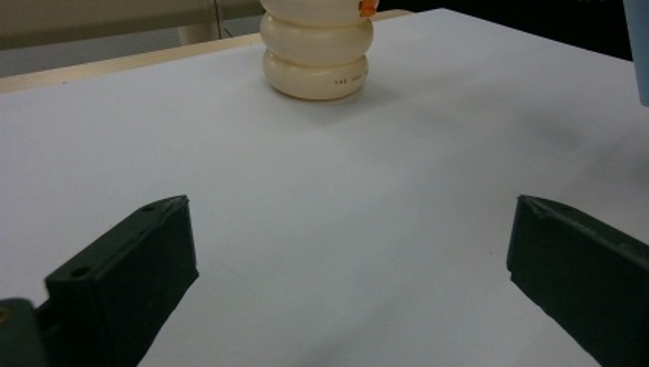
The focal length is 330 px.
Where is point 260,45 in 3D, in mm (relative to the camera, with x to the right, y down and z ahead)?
(-79, -173, 413)

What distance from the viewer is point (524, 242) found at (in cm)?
7.9

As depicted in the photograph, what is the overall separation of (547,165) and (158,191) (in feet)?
0.95

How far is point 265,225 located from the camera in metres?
0.20

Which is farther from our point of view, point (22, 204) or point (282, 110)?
point (282, 110)

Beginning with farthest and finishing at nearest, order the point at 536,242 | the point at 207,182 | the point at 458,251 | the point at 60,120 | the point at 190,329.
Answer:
1. the point at 60,120
2. the point at 207,182
3. the point at 458,251
4. the point at 190,329
5. the point at 536,242

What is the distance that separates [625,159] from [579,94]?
0.403 ft

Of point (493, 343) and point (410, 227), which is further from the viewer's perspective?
point (410, 227)

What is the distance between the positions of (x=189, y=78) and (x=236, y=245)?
220 mm

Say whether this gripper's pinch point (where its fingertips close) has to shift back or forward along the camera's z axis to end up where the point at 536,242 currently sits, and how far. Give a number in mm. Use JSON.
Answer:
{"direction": "back", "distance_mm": 38}

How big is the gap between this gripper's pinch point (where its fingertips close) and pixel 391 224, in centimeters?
10.0

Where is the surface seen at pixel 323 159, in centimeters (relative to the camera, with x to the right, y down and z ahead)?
(0.0, -1.8, 24.9)

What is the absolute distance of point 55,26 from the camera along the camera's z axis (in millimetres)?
1319

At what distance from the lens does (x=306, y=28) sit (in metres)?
0.27

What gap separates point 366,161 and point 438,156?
5.9 centimetres

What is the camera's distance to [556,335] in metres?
0.16

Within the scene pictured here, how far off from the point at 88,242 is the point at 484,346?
21.0 cm

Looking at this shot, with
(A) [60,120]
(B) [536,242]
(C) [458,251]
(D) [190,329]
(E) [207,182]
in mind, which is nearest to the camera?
(B) [536,242]

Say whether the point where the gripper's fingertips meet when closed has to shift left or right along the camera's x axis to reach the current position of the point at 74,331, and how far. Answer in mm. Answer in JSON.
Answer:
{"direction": "left", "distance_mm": 54}

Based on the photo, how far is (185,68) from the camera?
1.152ft

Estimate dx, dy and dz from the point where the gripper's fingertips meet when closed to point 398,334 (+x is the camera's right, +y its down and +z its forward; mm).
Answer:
(25, 63, 41)

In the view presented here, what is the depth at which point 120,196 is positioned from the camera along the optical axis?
20.8 cm

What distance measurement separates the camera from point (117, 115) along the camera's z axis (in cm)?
27.5

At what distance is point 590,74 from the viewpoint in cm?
40.2

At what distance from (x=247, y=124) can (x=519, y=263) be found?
9.31 inches

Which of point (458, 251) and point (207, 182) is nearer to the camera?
point (458, 251)

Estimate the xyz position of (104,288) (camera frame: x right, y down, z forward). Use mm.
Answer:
(-40, 19, 60)
